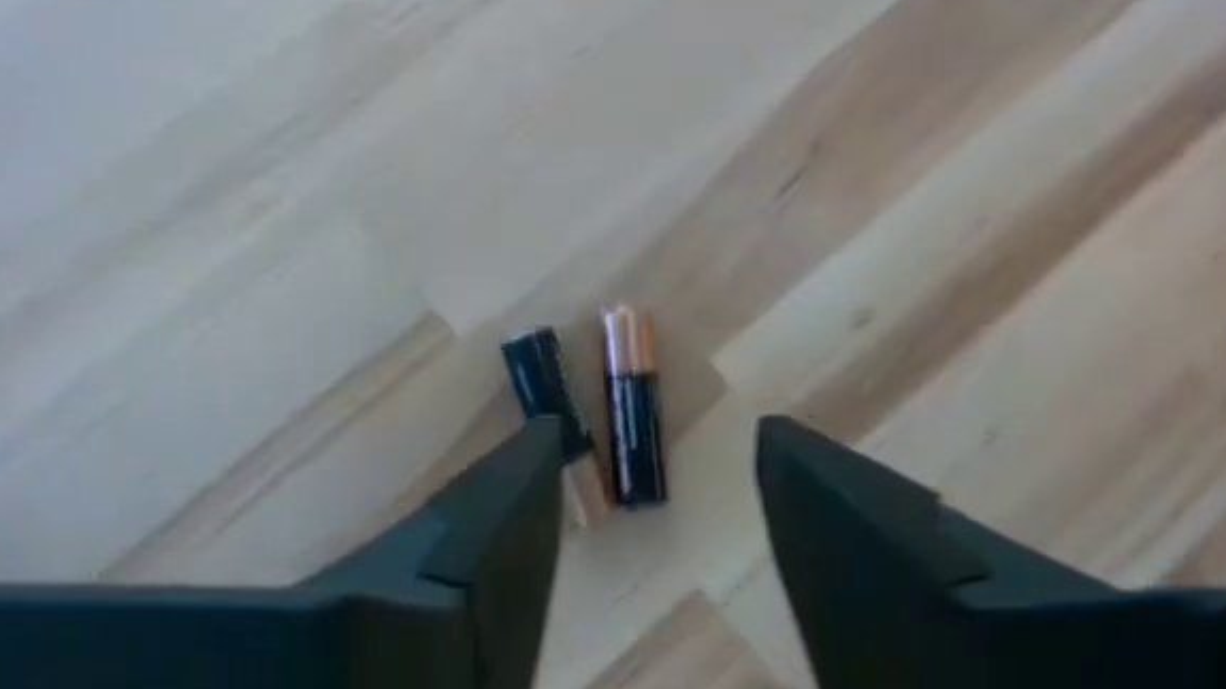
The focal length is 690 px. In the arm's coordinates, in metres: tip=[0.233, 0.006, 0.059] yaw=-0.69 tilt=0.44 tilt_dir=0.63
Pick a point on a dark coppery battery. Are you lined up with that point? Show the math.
Dark coppery battery: pixel (630, 333)
Where the gripper would land: (621, 426)
Gap right in the picture ~ 0.002 m
Gap up in the picture ~ 0.023 m
Picture right, in the arm's axes = (cos(yaw), sin(yaw)) = (cos(-0.69), sin(-0.69)) = (0.771, -0.637)
Picture up, in the arm's axes = (-sin(yaw), cos(yaw)) = (0.637, 0.771)
Move = gap right * picture right + gap up * picture up = 0.002 * (0.771, -0.637) + 0.023 * (0.637, 0.771) = (0.016, 0.016) m
New position = tip + move = (0.233, 0.006) + (0.016, 0.016) = (0.249, 0.022) m
Distance to move = sqrt(0.016**2 + 0.016**2) = 0.023 m
Lined up (within 0.02 m)? 0.023 >= 0.02, so no
